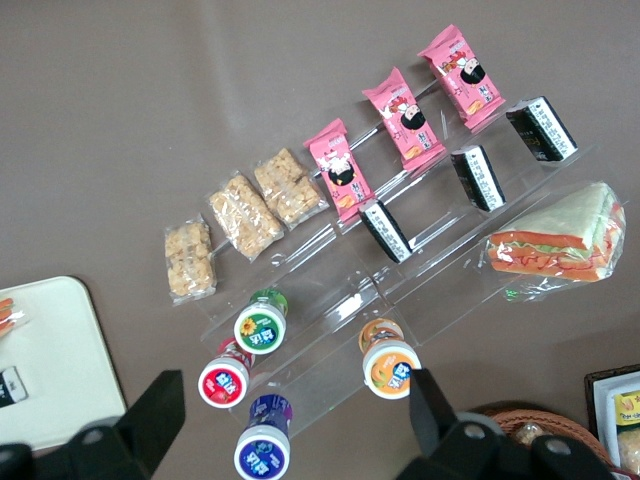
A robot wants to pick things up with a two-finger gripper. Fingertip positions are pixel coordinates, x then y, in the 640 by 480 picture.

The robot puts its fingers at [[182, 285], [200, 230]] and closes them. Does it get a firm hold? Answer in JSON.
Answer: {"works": false, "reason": "finger_hits_object"}

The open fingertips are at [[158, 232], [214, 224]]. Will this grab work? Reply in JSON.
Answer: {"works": false, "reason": "off_balance"}

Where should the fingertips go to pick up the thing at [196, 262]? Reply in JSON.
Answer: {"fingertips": [[163, 267], [220, 253]]}

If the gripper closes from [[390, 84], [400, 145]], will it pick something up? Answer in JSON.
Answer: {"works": false, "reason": "too_narrow"}

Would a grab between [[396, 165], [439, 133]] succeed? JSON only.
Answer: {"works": true}

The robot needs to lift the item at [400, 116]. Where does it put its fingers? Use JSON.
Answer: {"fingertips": [[374, 143], [433, 116]]}

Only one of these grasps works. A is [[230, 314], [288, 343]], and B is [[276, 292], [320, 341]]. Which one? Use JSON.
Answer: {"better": "A", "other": "slips"}

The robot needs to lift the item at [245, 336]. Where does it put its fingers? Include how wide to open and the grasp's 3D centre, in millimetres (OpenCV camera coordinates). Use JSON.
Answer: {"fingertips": [[234, 308], [293, 332]], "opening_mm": 76, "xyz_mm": [-72, 95, 457]}

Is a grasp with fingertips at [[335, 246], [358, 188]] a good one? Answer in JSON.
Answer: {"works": false, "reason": "slips"}

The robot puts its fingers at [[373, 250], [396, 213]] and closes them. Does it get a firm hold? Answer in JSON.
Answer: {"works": true}

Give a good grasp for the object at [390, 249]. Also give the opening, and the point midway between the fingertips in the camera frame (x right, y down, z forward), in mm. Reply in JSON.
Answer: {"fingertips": [[365, 241], [401, 217]], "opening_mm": 52, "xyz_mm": [71, -13, 466]}

